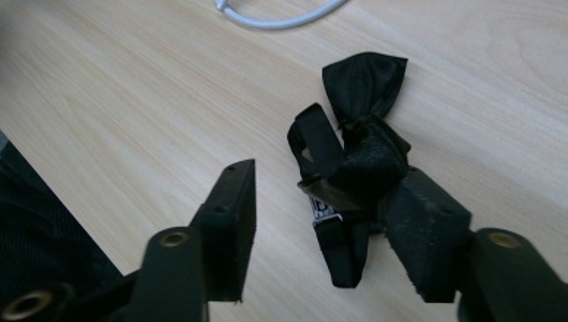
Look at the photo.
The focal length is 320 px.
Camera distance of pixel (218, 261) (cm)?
7.5 centimetres
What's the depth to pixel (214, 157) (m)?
0.215 metres
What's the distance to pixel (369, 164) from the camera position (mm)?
106 millimetres
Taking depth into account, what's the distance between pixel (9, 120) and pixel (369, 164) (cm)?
35.6 centimetres
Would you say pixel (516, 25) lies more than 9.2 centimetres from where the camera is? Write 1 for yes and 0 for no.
1
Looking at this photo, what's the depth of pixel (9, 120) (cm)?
30.8 centimetres
